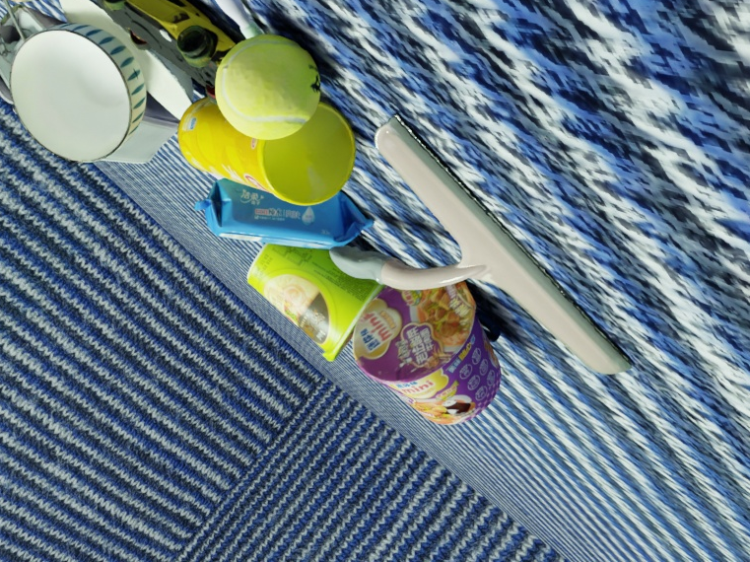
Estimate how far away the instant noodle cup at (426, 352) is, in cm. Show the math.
Edges: (352, 352), (494, 353)
Physical size across the line of sight ≈ 12.2 cm
Size in pixels = √((494 − 352)² + (353 − 352)²) = 142 px
Focal length ≈ 900 px
Depth = focal length × physical size ÷ size in pixels = 900 × 12.2 ÷ 142 = 77.3 cm
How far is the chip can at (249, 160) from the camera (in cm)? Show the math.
Edges: (179, 147), (355, 155)
Physical size across the line of sight ≈ 13.7 cm
Size in pixels = √((355 − 179)² + (155 − 147)²) = 176 px
Depth = focal length × physical size ÷ size in pixels = 900 × 13.7 ÷ 176 = 70.1 cm
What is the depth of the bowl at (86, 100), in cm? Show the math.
Edges: (78, 24), (78, 161)
Physical size across the line of sight ≈ 11.7 cm
Size in pixels = 161 − 24 = 137 px
Depth = focal length × physical size ÷ size in pixels = 900 × 11.7 ÷ 137 = 76.9 cm
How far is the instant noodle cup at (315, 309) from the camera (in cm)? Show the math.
Edges: (255, 259), (356, 324)
Physical size across the line of sight ≈ 12.4 cm
Size in pixels = √((356 − 255)² + (324 − 259)²) = 120 px
Depth = focal length × physical size ÷ size in pixels = 900 × 12.4 ÷ 120 = 93.0 cm
